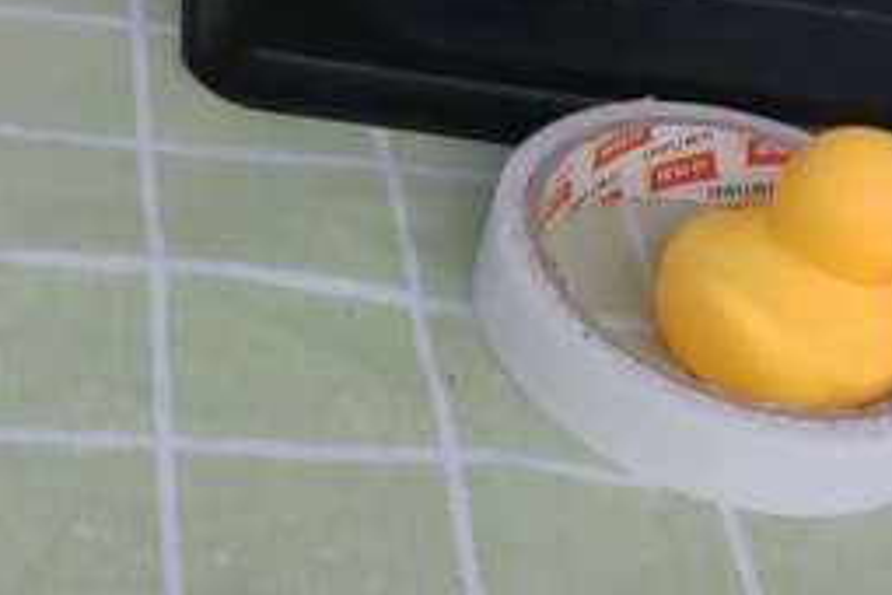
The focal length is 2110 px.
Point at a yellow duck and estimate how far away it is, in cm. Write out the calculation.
Location: (781, 299)
Edges: (765, 405), (824, 135)
Size in pixels = sqrt((824 - 765)^2 + (405 - 135)^2) = 276 px
Physical size ≈ 5.2 cm
Distance = focal length * physical size / size in pixels = 2110 * 5.2 / 276 = 39.8 cm
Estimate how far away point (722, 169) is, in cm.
44.7
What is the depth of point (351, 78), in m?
0.447
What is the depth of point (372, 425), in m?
0.382
